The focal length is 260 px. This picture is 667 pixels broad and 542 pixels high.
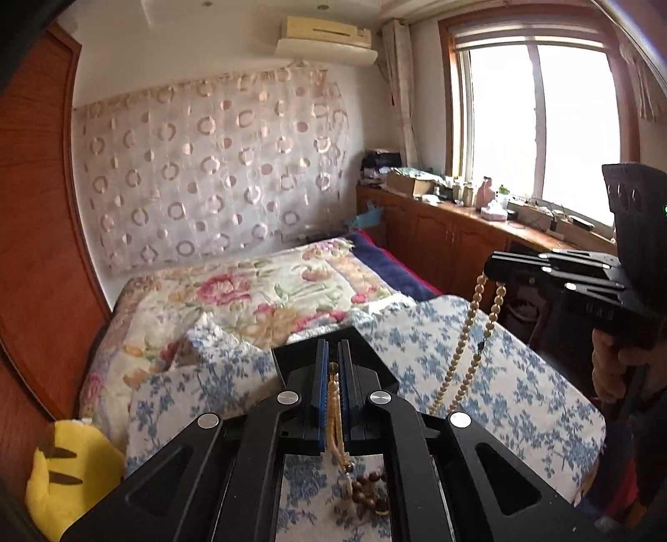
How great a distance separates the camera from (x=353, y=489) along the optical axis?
208 millimetres

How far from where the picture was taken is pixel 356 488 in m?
0.206

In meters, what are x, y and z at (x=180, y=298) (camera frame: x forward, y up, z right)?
(1.072, -0.069, -0.731)

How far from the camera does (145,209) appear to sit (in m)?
1.556

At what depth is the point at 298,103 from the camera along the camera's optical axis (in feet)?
5.633

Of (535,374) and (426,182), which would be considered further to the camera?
(426,182)

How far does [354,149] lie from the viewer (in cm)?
212.6

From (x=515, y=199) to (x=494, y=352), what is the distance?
157.0 cm

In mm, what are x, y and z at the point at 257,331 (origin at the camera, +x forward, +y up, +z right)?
(868, -168, -267)

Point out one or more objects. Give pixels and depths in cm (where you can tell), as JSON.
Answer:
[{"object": "pearl necklace", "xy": [458, 350]}, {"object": "blue-flowered bedspread", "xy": [521, 375], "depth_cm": 32.7}, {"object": "black box", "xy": [300, 355], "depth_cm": 35.8}]

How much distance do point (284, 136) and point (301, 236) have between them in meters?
0.901

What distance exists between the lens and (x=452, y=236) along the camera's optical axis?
4.868 ft

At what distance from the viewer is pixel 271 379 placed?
0.360 metres

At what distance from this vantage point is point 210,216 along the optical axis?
1.852 m

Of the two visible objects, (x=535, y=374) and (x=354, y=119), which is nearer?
(x=535, y=374)

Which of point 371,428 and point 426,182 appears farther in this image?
point 426,182

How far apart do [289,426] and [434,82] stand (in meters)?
2.419

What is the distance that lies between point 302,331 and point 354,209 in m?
1.794
